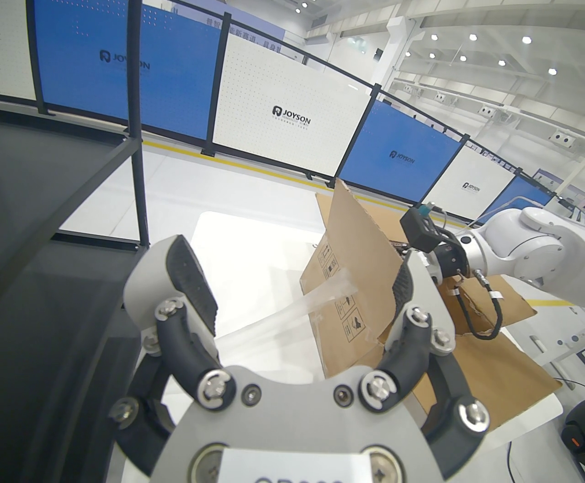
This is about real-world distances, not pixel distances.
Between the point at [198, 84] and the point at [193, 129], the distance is 39.0 cm.
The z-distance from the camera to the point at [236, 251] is 53.4 cm.
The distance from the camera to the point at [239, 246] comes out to 55.2 cm.
